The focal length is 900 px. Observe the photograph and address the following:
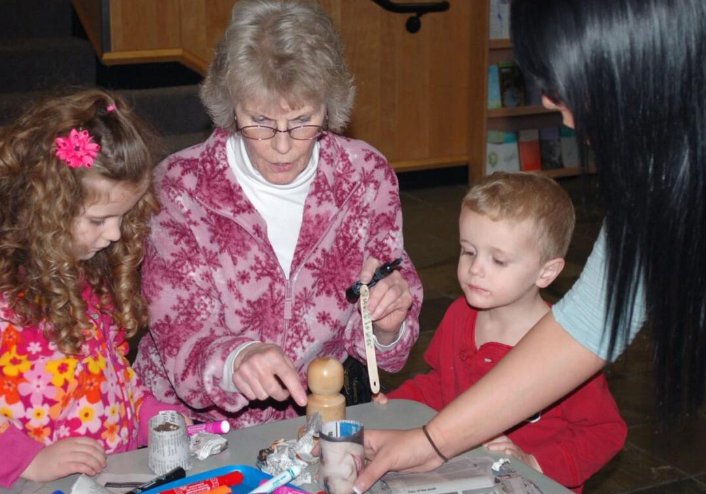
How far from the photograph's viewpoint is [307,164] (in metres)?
2.00

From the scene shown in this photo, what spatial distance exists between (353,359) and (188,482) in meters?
0.69

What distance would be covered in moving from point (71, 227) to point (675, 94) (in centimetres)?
109

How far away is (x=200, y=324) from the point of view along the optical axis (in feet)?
6.21

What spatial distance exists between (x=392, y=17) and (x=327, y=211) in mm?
4137

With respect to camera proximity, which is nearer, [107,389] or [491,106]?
[107,389]

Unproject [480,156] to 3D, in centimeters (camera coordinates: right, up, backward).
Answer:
(88, 63, -631)

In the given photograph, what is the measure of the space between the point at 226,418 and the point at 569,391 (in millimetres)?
816

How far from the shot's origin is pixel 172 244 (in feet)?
6.25

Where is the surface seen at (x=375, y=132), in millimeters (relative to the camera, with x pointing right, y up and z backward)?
(147, 759, -6035)

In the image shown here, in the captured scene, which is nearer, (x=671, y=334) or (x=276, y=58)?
(x=671, y=334)

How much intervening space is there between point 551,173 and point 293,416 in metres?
4.89

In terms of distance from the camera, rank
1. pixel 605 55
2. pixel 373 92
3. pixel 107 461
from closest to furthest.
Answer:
pixel 605 55, pixel 107 461, pixel 373 92

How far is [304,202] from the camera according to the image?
2024mm

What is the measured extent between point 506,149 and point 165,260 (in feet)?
15.8

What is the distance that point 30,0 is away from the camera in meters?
4.80

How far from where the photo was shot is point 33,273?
1.68 meters

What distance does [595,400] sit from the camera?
179 cm

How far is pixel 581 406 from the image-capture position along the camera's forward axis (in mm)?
1800

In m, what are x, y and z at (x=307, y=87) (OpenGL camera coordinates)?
(-0.09, 0.32, -1.84)

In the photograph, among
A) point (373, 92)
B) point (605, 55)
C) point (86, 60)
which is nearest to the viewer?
point (605, 55)

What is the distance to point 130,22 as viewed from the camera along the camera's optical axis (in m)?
4.88

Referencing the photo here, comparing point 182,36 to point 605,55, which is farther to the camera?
point 182,36
